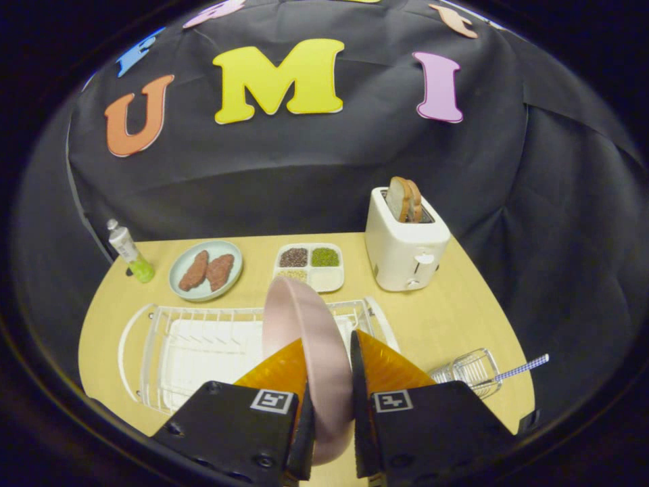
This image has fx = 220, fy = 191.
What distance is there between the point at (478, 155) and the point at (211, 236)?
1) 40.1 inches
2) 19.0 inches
1)
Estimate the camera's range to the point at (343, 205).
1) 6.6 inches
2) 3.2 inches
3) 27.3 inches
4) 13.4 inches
3)
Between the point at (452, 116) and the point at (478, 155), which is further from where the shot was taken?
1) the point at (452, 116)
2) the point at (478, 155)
2)
